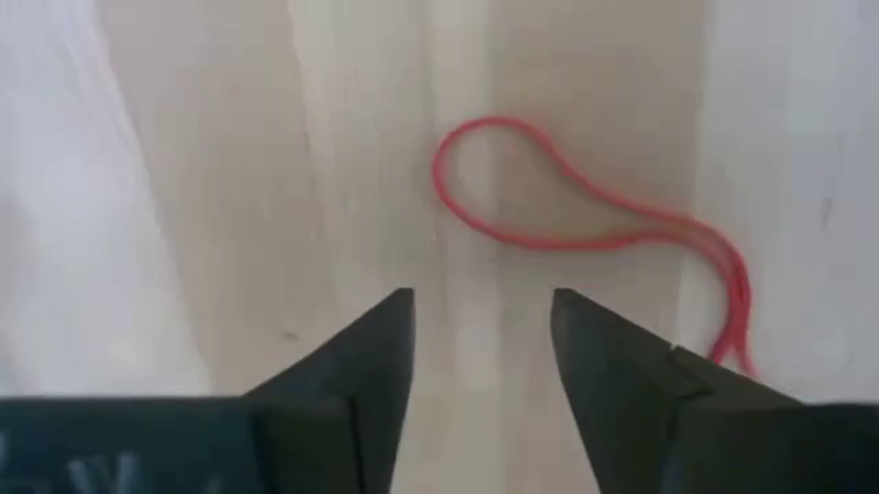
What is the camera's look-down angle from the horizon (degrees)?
71
